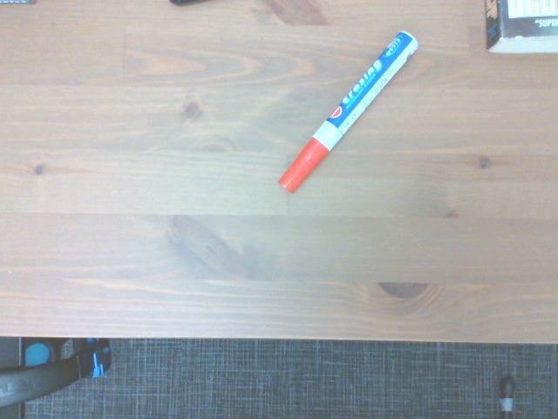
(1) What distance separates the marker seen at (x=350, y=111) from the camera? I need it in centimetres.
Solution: Its depth is about 35.5 cm.
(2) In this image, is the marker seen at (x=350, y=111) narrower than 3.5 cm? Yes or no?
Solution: Yes
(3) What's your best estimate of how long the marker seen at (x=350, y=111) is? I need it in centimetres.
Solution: 13.2 cm or so.
